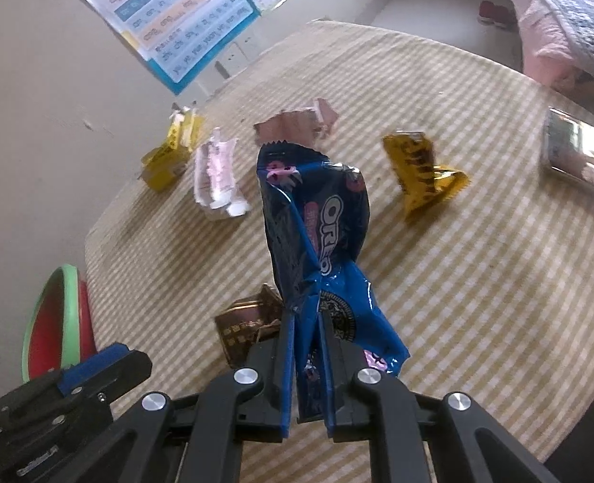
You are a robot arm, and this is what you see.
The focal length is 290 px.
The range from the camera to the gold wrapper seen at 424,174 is 0.165 m.
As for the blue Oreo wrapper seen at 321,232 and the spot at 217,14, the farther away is the spot at 217,14.
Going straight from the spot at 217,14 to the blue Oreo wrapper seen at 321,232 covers 0.821 m.
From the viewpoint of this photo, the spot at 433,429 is 0.061 m away.
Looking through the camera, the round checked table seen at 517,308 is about 0.135 m away.
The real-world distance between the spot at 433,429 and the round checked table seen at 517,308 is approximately 0.121 m.
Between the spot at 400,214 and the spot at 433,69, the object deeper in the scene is the spot at 433,69.
